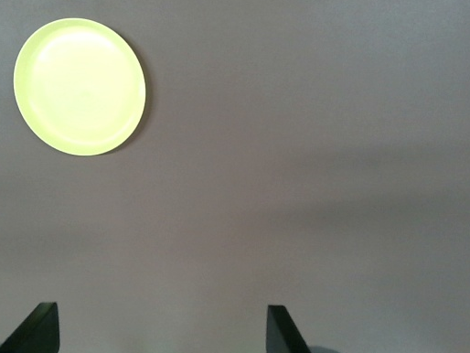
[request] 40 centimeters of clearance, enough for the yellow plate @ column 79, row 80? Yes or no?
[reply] yes
